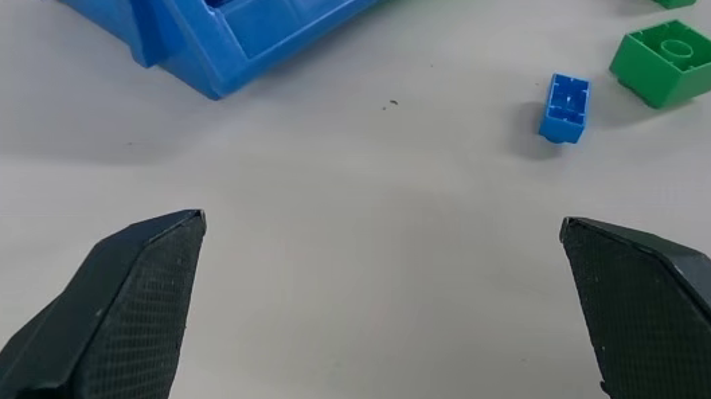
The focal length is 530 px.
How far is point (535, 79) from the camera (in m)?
0.235
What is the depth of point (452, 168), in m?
0.196
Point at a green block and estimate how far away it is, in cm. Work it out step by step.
Pixel: (671, 65)
Edges: (625, 36), (707, 91)
Apparent size = √((707 - 625)² + (91 - 36)²) = 99 px
Physical size ≈ 4.3 cm
Depth = focal length × physical size / apparent size = 530 × 4.3 / 99 = 23.0 cm
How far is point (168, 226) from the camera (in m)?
0.085
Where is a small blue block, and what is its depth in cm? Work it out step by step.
Pixel: (566, 112)
Edges: (546, 106), (587, 115)
Apparent size = √((587 - 546)² + (115 - 106)²) = 42 px
Physical size ≈ 1.5 cm
Depth = focal length × physical size / apparent size = 530 × 1.5 / 42 = 18.9 cm
